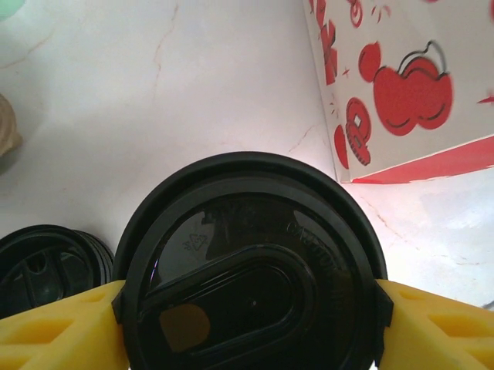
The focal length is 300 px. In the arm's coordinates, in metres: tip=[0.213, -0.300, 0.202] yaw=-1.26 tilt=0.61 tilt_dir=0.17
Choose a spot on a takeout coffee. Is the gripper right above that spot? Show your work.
Takeout coffee: at (251, 263)
Where the gripper would land: (252, 297)
Gap right in the image: about -0.002 m
Gap up in the image: about 0.011 m
Image right, in the arm's axes = (cos(yaw), sin(yaw)) = (cos(-1.26), sin(-1.26)) = (0.306, -0.952)
Image up, in the arm's axes = (-sin(yaw), cos(yaw)) = (0.952, 0.306)
Move = gap right * image right + gap up * image up = -0.002 * (0.306, -0.952) + 0.011 * (0.952, 0.306) = (0.010, 0.005) m
Goal = tip + move = (0.213, -0.300) + (0.010, 0.005) = (0.223, -0.295) m
Length of the move = sqrt(0.010^2 + 0.005^2) = 0.011 m
Lined up (within 0.02 m)? 0.011 < 0.02, so yes
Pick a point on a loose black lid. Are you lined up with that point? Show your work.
Loose black lid: at (42, 263)
Where the gripper would land: (252, 297)
Gap right in the image: about -0.144 m
Gap up in the image: about -0.002 m
Image right, in the arm's axes = (cos(yaw), sin(yaw)) = (cos(-1.26), sin(-1.26)) = (0.306, -0.952)
Image up, in the arm's axes = (-sin(yaw), cos(yaw)) = (0.952, 0.306)
Move = gap right * image right + gap up * image up = -0.144 * (0.306, -0.952) + (-0.002) * (0.952, 0.306) = (-0.046, 0.136) m
Goal = tip + move = (0.213, -0.300) + (-0.046, 0.136) = (0.167, -0.164) m
Length of the move = sqrt((-0.046)^2 + 0.136^2) = 0.144 m
Lined up (within 0.02 m)? 0.144 >= 0.02, so no
